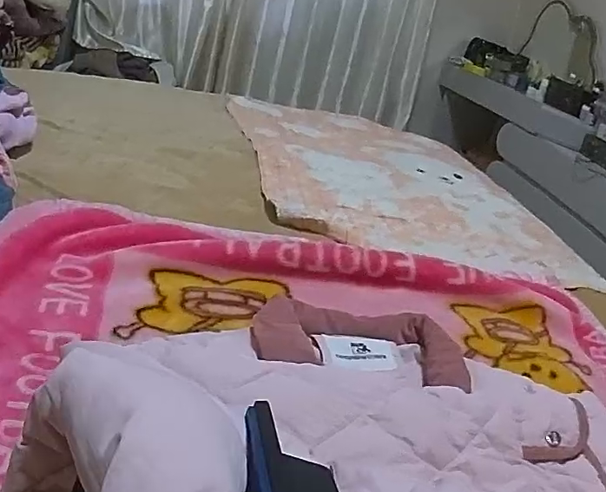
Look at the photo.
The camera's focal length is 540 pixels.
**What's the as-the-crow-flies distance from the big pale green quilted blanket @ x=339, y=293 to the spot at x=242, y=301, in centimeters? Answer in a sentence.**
The camera can't see the big pale green quilted blanket from here.

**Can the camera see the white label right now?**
yes

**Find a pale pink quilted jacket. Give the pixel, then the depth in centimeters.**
x=428, y=436, 37.0 centimetres

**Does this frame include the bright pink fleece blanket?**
yes

